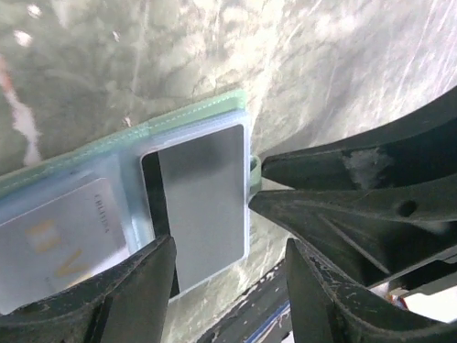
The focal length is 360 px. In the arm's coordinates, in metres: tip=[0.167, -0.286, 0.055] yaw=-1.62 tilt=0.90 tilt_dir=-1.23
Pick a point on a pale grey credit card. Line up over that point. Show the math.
Pale grey credit card: pixel (26, 260)
Going straight down, the gripper lands at: (186, 213)
Error right in the image ≈ -0.068 m
Error up in the image ≈ 0.015 m (as if seen from straight overhead; perspective puts the point's pixel below the landing spot)
Image right, in the arm's axes = (cos(yaw), sin(yaw)) = (cos(-1.62), sin(-1.62)) = (-0.049, -0.999)
Image up, in the arm's axes = (-sin(yaw), cos(yaw)) = (0.999, -0.049)
Move = error right × image right + error up × image up = -0.068 × (-0.049, -0.999) + 0.015 × (0.999, -0.049) = (0.018, 0.067) m
New position = tip + move = (0.167, -0.286) + (0.018, 0.067) = (0.185, -0.219) m
Length of the move = √(0.018² + 0.067²) = 0.069 m
Lined up to begin with (within 0.02 m)? 0.069 ≥ 0.02, so no
